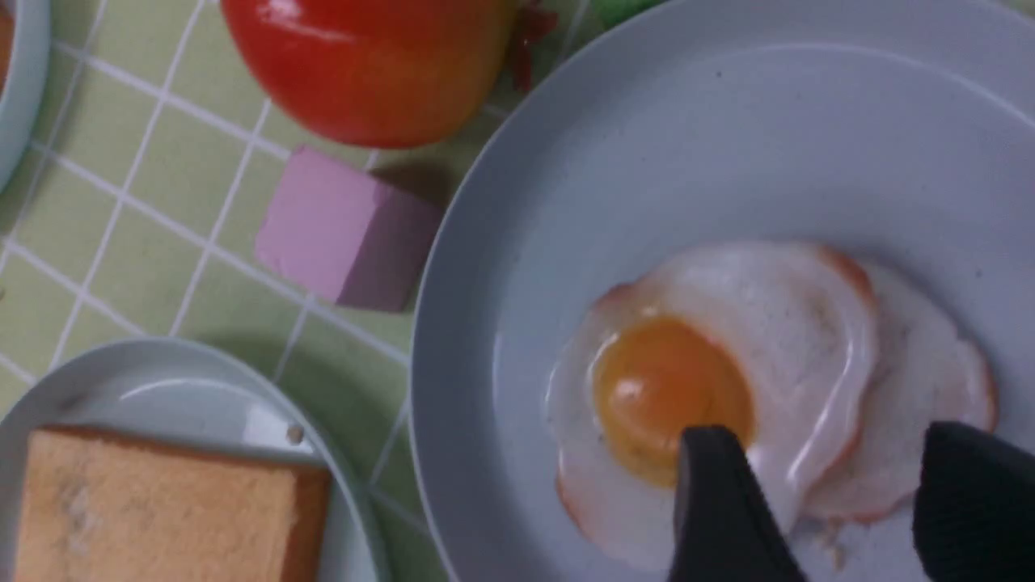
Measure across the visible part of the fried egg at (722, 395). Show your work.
Real span ≈ 8.4 cm
Edges: (557, 446), (876, 348)
Span in the image = √((876 − 557)² + (446 − 348)²) = 334 px
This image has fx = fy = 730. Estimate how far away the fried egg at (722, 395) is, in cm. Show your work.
Depth = focal length × real span / span in the image = 730 × 8.4 / 334 = 18.4 cm
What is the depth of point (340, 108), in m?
0.19
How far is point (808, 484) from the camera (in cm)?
17.6
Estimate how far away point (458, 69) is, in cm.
18.9
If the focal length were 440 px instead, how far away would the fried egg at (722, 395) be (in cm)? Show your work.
Depth = focal length × real span / span in the image = 440 × 8.4 / 334 = 11.1 cm
